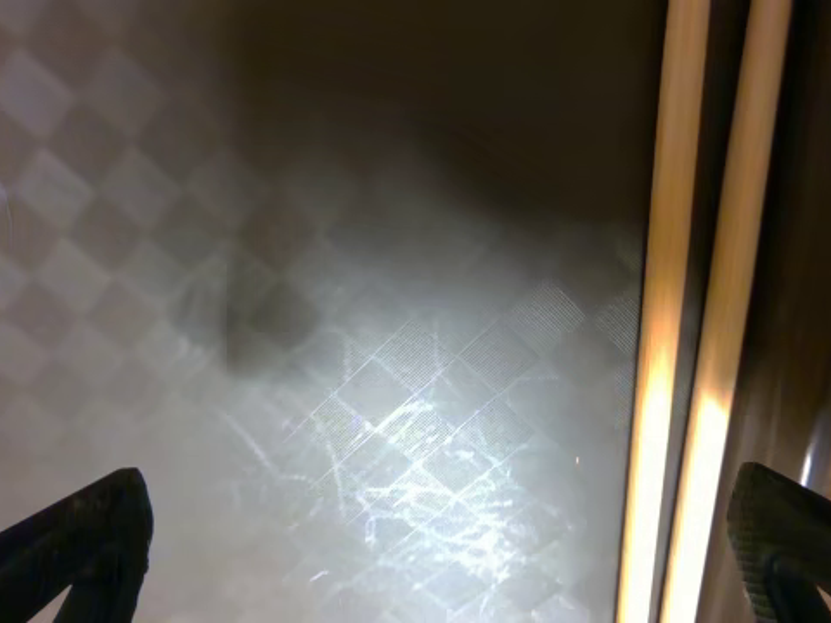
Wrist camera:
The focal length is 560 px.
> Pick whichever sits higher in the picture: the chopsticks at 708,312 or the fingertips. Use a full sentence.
In the picture, the chopsticks at 708,312 appears higher than the fingertips.
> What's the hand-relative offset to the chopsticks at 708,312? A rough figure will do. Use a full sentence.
The arm brings its fingertips to the chopsticks at 708,312 by translating the gripper 0.05 meters to the right, 0.02 meters up and 0.03 meters forward.
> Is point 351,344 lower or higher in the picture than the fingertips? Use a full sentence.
Point 351,344 is higher in the picture.
